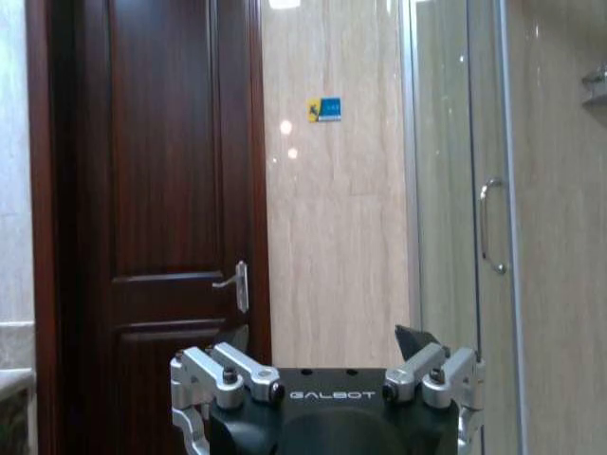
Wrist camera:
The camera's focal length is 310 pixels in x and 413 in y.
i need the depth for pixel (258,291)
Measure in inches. 41.8 inches
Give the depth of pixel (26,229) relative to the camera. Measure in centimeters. 106.4 centimeters
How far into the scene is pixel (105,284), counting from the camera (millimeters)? 1163 millimeters
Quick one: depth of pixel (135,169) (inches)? 46.3 inches
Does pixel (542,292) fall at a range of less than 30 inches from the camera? No
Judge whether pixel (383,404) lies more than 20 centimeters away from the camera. No
